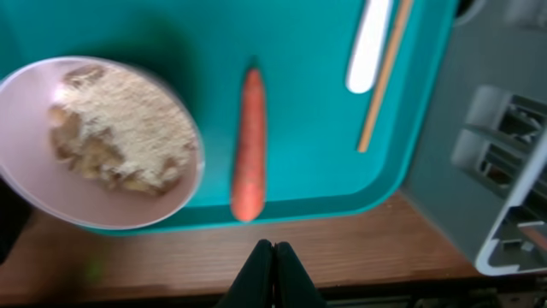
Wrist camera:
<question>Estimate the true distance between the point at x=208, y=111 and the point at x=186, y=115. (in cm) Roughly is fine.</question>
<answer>Roughly 5 cm</answer>
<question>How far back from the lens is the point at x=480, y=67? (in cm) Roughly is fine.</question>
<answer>Roughly 18 cm</answer>
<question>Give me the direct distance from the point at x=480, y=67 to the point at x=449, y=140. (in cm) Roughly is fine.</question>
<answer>Roughly 5 cm</answer>
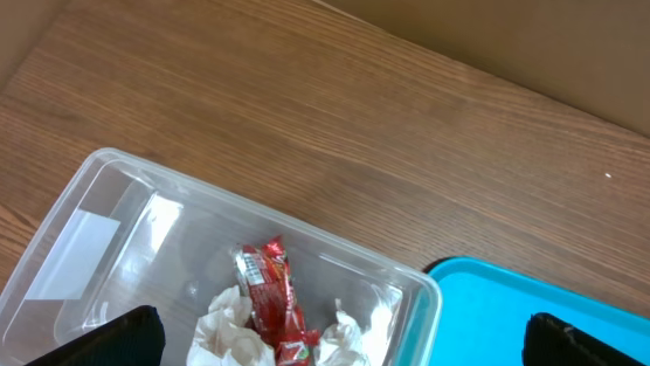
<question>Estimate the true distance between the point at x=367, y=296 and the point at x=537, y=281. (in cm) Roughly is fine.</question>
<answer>Roughly 17 cm</answer>
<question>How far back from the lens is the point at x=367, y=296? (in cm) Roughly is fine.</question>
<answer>Roughly 38 cm</answer>
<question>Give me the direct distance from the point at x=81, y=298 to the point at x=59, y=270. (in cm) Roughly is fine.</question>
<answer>Roughly 5 cm</answer>
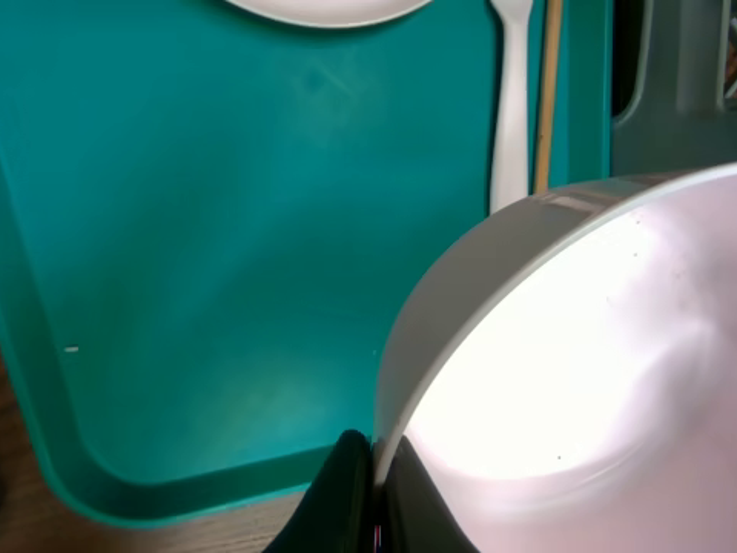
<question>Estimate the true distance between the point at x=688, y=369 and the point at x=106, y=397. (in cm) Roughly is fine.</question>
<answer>Roughly 24 cm</answer>
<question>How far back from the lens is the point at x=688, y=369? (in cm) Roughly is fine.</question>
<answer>Roughly 13 cm</answer>
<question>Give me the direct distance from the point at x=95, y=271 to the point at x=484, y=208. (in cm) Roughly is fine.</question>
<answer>Roughly 19 cm</answer>
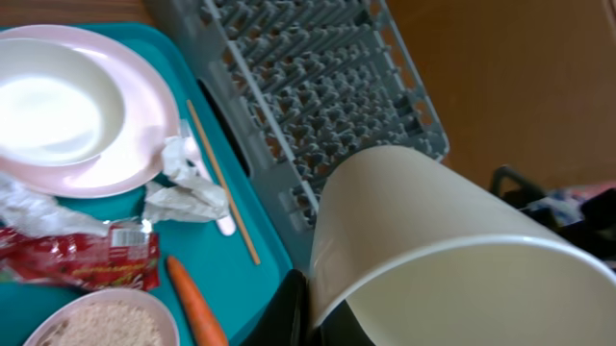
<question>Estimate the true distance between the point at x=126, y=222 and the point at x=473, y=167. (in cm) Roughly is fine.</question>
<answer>Roughly 96 cm</answer>
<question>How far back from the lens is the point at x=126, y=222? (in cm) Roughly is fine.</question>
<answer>Roughly 32 cm</answer>
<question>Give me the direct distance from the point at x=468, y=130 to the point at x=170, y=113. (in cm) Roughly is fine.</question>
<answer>Roughly 86 cm</answer>
